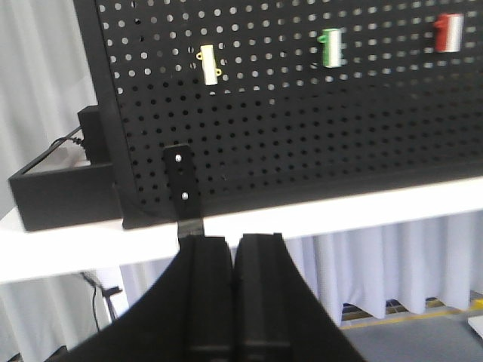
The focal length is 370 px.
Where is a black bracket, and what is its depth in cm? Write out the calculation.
Location: (178, 156)
Edges: (171, 193), (197, 188)
Span in pixels = sqrt((197 - 171)^2 + (193 - 188)^2) = 26 px
Physical span: about 3.0 cm
Distance from the camera = focal length * physical span / span in pixels = 370 * 3.0 / 26 = 42.7 cm
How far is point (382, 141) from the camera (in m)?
0.431
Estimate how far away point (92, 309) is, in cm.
126.3
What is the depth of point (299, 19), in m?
0.381
